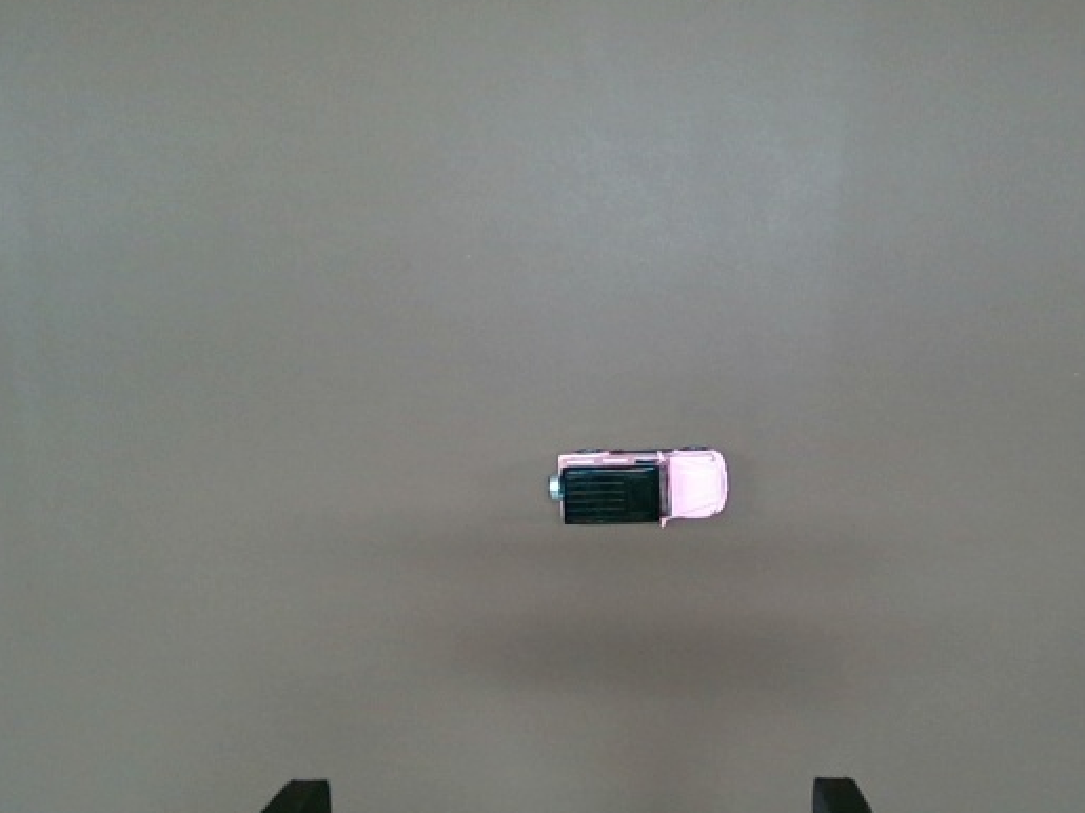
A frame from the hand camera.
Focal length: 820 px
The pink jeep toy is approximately 5.1 cm in width.
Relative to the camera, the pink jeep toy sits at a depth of 59.0 cm.
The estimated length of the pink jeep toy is 13.1 cm.
